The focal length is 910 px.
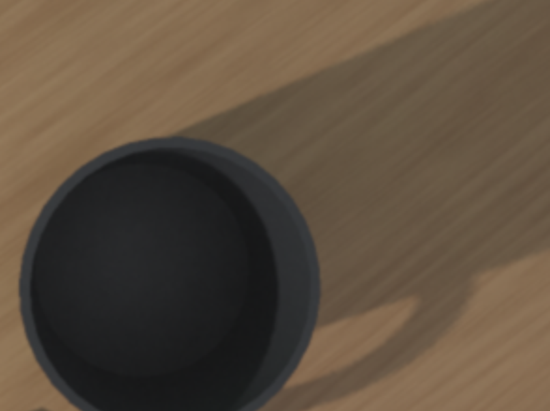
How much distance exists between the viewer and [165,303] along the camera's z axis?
1.099ft

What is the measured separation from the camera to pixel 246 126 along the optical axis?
34.7 centimetres

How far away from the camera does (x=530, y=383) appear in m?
0.375

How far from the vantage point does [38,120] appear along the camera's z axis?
12.93 inches

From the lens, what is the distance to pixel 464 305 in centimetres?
36.8

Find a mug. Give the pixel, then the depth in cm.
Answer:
(167, 296), 33.5 cm

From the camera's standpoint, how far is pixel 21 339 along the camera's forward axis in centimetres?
32.6

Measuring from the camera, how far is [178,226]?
337 mm
